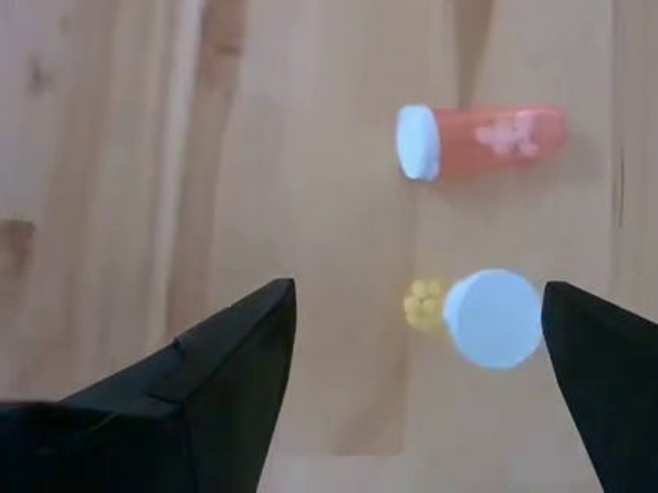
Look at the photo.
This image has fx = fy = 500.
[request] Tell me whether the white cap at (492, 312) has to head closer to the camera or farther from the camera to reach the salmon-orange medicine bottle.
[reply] Farther.
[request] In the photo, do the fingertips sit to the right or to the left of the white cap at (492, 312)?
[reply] Left.
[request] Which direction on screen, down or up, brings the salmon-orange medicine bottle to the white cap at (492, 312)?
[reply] Down.
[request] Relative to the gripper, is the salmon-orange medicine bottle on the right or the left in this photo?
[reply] Right.
